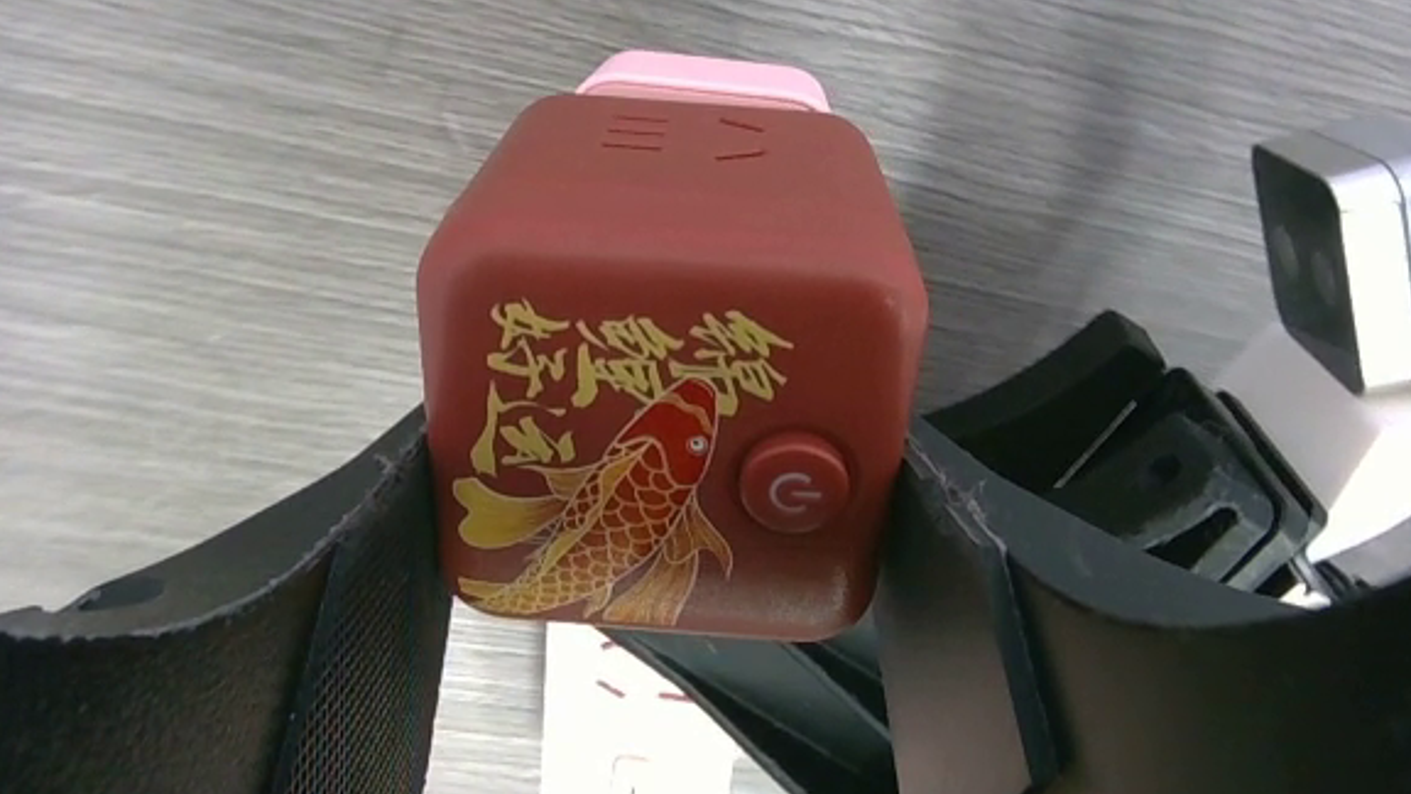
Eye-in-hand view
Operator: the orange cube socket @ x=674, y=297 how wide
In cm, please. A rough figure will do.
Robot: Approximately 5 cm.
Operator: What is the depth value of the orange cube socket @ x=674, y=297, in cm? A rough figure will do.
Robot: It's about 10 cm away.
